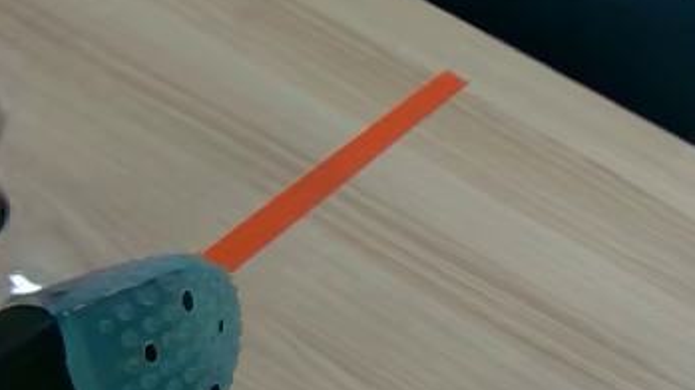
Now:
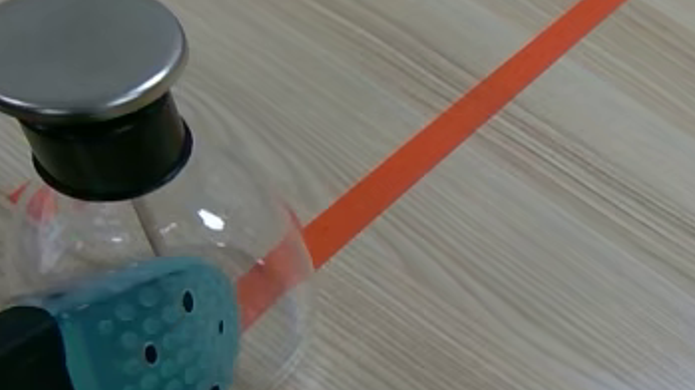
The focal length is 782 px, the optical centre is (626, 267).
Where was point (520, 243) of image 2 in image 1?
[351, 310]
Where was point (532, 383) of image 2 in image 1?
out of view
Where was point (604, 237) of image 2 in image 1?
[432, 301]
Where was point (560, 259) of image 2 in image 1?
[390, 322]
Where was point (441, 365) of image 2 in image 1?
out of view
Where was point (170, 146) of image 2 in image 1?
out of view
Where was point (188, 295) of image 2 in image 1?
on the gripper
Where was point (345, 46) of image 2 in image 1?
[182, 138]
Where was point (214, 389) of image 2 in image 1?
on the gripper
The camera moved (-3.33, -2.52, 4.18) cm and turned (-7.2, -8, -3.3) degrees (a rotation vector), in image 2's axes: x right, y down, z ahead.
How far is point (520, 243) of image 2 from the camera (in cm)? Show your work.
In image 1: (351, 310)
Lens distortion: small
Corrected for the turn = (351, 310) rotated by (7.2, 8, 3.3) degrees = (469, 199)
Shift in x = 469 - 520 = -51 px
Pixels from centre = 469 - 626 = -157 px
Depth = (focal length * move right - pixels from centre * move ahead) / shift = (782 * (-3.33) - (-157) * 4.18) / (-51) = (-2604.06 - (-656.26)) / (-51) = -1947.8 / (-51) = 38.2 cm
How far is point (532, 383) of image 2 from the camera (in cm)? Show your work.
In image 1: out of view, so can't triangulate
Estimated depth: about 34.1 cm
